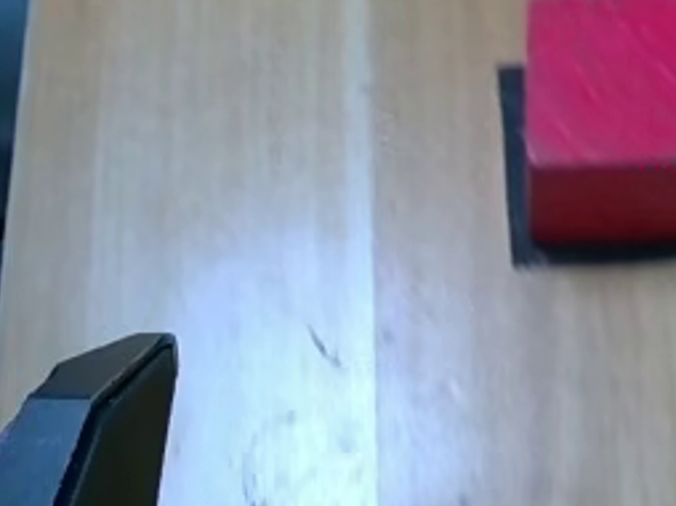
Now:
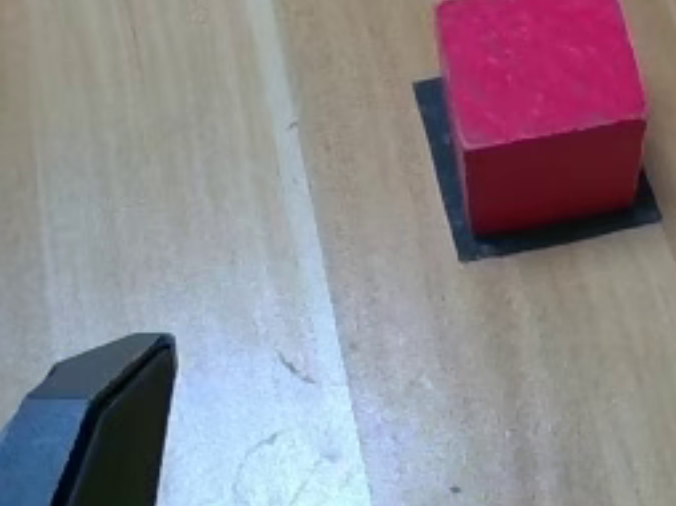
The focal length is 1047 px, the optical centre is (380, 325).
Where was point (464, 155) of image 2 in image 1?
[530, 167]
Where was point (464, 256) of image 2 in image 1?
[517, 260]
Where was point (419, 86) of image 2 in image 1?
[503, 72]
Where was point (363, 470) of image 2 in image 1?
[375, 466]
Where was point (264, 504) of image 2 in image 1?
[271, 483]
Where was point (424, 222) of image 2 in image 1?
[483, 217]
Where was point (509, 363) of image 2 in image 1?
[543, 382]
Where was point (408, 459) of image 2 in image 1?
[422, 463]
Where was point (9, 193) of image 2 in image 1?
[71, 117]
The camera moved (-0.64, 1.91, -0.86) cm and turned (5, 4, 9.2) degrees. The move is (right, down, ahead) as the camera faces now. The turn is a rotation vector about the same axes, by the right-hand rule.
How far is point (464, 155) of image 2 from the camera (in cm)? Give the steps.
In image 1: (530, 167)
Lens distortion: small
Without the rotation = (530, 167) rotated by (-5, -4, -9.2) degrees = (436, 244)
Disparity in y = 244 - 155 = 89 px
Pixels from centre = 244 - 325 = -81 px
Depth = (focal length * move down - pixels from centre * move ahead) / disparity = (1047 * 1.91 - (-81) * (-0.86)) / 89 = (1999.77 - 69.66) / 89 = 1930.11 / 89 = 21.7 cm
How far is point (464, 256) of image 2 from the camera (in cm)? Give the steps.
In image 1: (517, 260)
Lens distortion: small
Without the rotation = (517, 260) rotated by (-5, -4, -9.2) degrees = (439, 336)
Disparity in y = 336 - 256 = 80 px
Pixels from centre = 336 - 325 = 11 px
Depth = (focal length * move down - pixels from centre * move ahead) / disparity = (1047 * 1.91 - 11 * (-0.86)) / 80 = (1999.77 - (-9.46)) / 80 = 2009.23 / 80 = 25.1 cm
